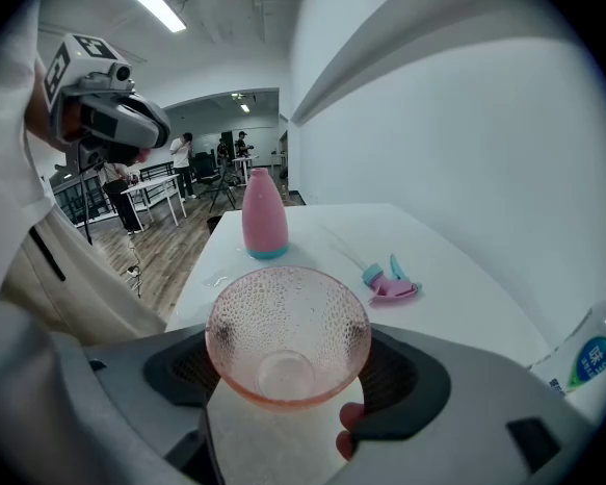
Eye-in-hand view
Measured in 3D, the distance from the point at (242, 299) to the point at (241, 262) is twenty-one centimetres.
Of the point at (230, 264) and the point at (188, 320), the one with the larger depth is the point at (230, 264).
Depth comparison of the point at (242, 299) and the point at (241, 262): the farther is the point at (241, 262).
The estimated depth of the point at (387, 205) from the camera is fifty-seven centimetres.
Seen from the camera, the point at (415, 248) lies at a depth of thirty-two centimetres.
In this image, the depth of the point at (240, 116) is roughly four hundred eighteen centimetres.
